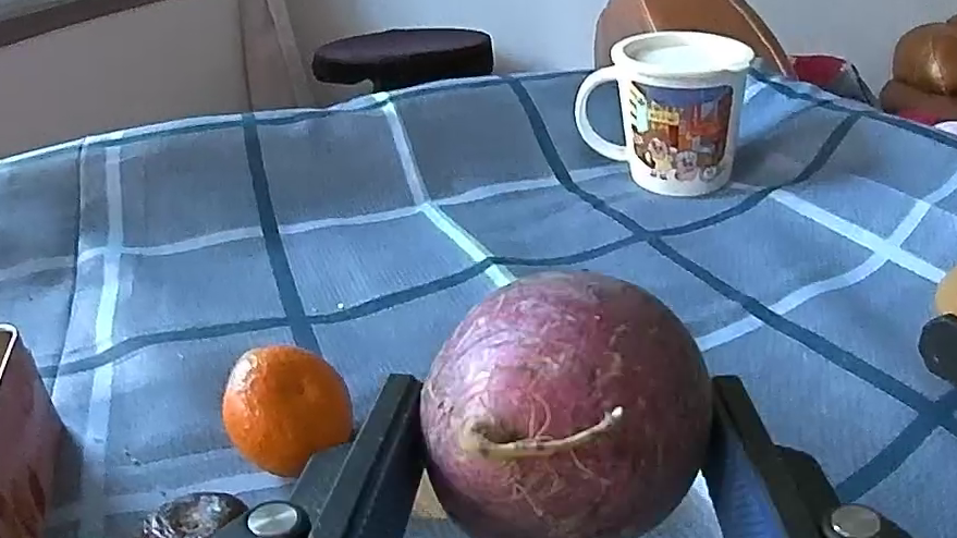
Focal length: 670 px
Comparing the big round purple fruit seen at 565,412 and the mug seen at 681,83, the physically smaller object is the big round purple fruit.
Against the mug, in depth from the camera, the big round purple fruit seen at 565,412 is closer.
Considering only the image's vertical axis, the way the mug lies from the big round purple fruit seen at 565,412 is up.
